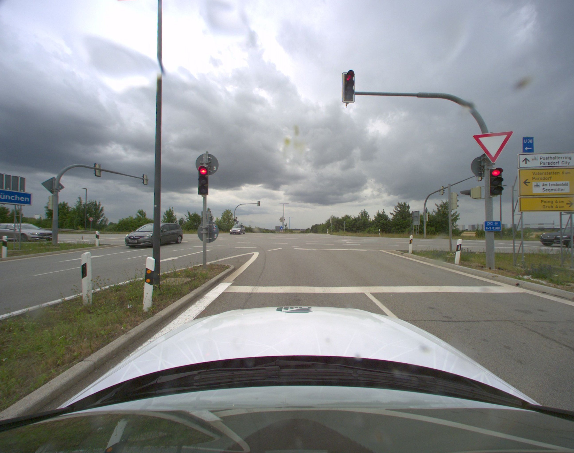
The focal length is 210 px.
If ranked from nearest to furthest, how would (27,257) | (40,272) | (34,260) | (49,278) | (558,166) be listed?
(49,278) → (40,272) → (558,166) → (34,260) → (27,257)

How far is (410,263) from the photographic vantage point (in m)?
8.68

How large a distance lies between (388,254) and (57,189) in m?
21.3

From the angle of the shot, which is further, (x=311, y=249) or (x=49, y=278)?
(x=311, y=249)

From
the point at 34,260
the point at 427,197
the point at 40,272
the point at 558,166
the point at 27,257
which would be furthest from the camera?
the point at 427,197

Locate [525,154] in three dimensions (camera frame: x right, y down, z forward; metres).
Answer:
(9.30, -2.76, 8.51)

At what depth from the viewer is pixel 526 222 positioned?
6946 millimetres

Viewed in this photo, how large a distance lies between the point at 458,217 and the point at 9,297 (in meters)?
43.8

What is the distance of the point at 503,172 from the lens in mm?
8771

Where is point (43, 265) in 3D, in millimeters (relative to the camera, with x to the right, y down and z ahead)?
(-9666, 1561, 8371)

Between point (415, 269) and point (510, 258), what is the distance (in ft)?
25.0

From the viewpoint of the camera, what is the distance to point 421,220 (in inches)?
1490

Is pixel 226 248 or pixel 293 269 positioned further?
pixel 226 248

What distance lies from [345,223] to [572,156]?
4017 cm

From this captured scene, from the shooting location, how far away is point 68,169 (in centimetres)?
1493

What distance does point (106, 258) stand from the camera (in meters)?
10.2

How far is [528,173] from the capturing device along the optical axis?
27.8 feet

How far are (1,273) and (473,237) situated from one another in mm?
40239

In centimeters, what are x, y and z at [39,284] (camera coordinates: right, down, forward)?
(-672, 156, 573)

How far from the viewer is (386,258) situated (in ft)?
33.5

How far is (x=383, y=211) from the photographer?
4418cm

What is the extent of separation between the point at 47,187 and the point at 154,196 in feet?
53.0

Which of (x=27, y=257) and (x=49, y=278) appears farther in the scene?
(x=27, y=257)
